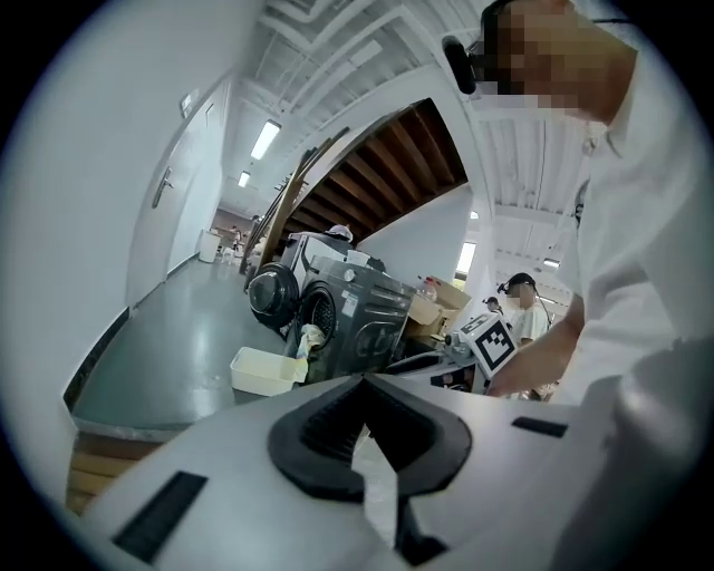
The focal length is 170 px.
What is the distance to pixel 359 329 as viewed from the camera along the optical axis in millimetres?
850

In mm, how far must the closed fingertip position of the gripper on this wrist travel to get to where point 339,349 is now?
768

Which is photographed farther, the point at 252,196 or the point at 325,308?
the point at 252,196

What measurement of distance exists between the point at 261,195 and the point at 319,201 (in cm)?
352.5

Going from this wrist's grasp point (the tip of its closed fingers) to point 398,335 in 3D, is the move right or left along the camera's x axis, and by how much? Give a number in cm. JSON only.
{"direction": "right", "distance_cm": 27.7}

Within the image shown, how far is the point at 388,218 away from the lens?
8.408 feet

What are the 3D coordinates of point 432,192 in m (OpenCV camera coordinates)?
(1.035, -1.329, 2.082)

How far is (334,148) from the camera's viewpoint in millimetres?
1688

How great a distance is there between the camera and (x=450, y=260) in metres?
1.947

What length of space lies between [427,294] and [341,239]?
960mm

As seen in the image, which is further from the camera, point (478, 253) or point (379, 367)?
point (478, 253)

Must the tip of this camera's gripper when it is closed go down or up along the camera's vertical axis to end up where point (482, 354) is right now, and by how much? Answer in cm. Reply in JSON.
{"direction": "down", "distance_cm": 3.9}

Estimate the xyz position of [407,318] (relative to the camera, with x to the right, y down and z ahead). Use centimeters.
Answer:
(37.7, 24.7, 125.5)

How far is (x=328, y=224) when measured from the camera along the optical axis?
8.629 ft

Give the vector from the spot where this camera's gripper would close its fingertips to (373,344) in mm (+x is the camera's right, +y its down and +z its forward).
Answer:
(78, 291, 860)

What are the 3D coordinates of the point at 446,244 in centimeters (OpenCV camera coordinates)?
(113.2, -53.8, 199.2)

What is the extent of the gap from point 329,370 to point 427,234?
2.081m

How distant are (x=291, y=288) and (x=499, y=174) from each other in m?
2.744

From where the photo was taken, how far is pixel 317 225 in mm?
2536

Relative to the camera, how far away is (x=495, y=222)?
7.451 ft

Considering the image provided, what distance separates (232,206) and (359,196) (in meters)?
4.325

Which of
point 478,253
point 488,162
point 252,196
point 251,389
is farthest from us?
point 252,196

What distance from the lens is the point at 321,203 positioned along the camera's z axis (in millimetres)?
2219

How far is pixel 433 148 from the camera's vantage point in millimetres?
1463

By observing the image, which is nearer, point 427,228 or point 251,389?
point 251,389

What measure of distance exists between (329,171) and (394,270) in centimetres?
155.2

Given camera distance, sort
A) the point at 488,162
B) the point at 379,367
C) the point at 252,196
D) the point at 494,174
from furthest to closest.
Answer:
the point at 252,196
the point at 494,174
the point at 488,162
the point at 379,367
